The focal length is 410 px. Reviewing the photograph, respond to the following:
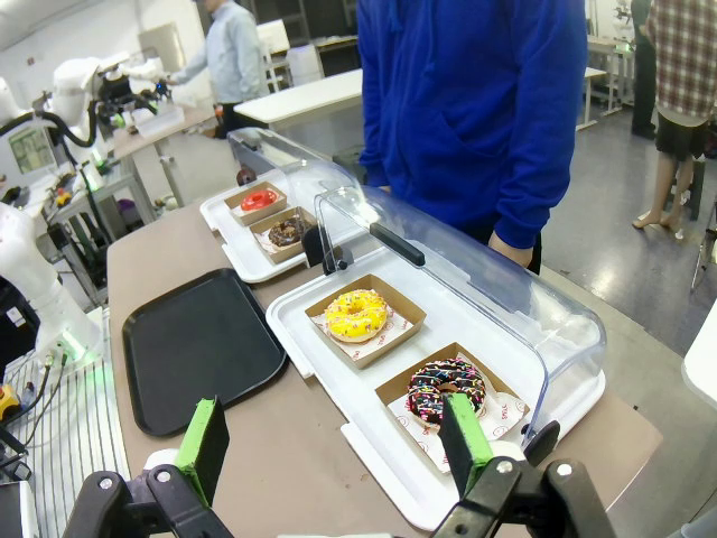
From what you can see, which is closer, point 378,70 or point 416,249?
point 416,249

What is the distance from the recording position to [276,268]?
73.8cm

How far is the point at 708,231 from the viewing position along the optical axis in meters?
1.656

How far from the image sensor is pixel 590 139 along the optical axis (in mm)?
3187

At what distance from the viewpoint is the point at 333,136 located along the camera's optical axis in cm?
181.0

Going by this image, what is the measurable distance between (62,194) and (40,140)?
0.804 meters

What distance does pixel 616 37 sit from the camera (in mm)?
3482

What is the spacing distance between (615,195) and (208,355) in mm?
2814

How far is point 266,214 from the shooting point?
940 mm

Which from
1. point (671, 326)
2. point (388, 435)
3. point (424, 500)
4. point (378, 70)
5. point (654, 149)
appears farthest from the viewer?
point (654, 149)

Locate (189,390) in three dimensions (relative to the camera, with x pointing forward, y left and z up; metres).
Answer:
(0.568, 0.259, -0.173)

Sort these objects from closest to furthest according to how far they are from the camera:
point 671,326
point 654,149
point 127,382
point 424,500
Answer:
point 424,500 < point 127,382 < point 671,326 < point 654,149

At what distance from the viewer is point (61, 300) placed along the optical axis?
0.723 meters

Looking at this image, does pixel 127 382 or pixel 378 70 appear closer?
pixel 127 382

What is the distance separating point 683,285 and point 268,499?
2.191 metres

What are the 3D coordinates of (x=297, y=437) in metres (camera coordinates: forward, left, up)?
(0.484, 0.078, -0.203)

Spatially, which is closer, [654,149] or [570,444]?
[570,444]

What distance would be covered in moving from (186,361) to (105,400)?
11.00 inches

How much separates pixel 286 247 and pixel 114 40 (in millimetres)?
4038

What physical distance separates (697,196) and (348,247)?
2498 mm

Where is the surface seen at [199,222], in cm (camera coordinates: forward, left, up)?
(100.4, 41.8, 14.5)

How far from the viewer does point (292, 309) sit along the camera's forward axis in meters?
0.655

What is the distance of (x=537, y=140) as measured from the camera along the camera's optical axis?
50.4 centimetres
